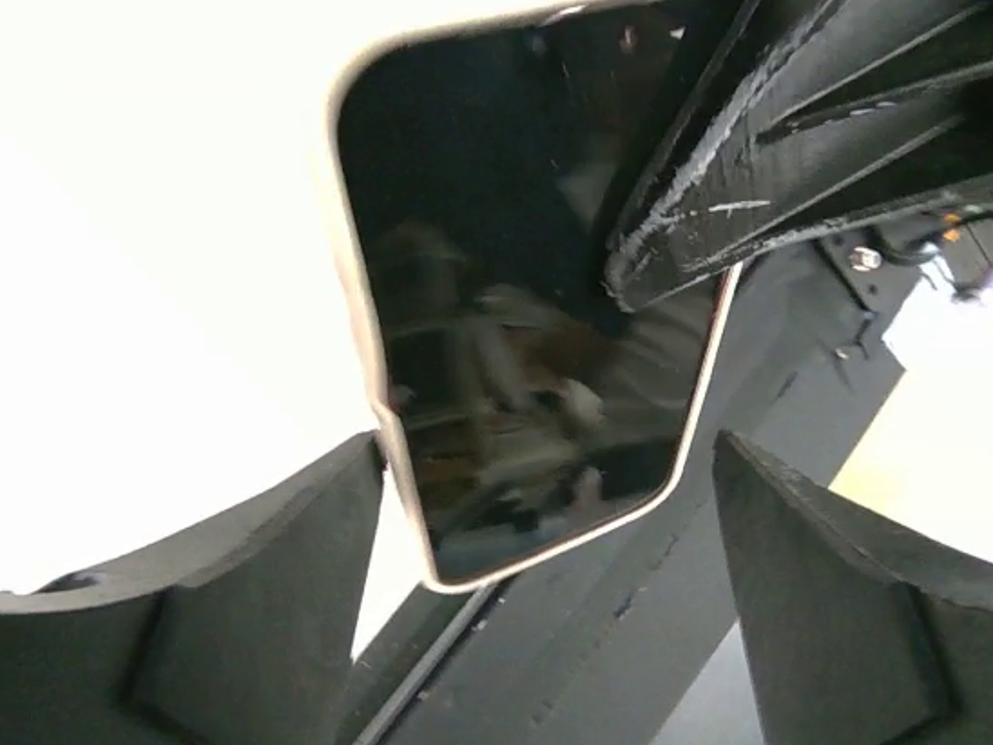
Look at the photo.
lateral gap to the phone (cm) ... 0.4 left
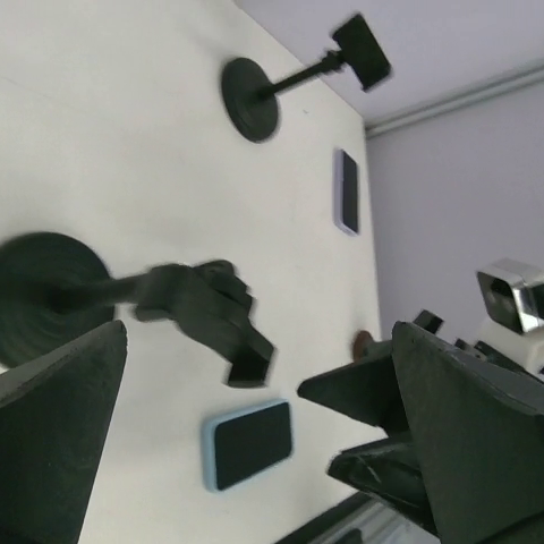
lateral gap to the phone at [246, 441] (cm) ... 1.7 left
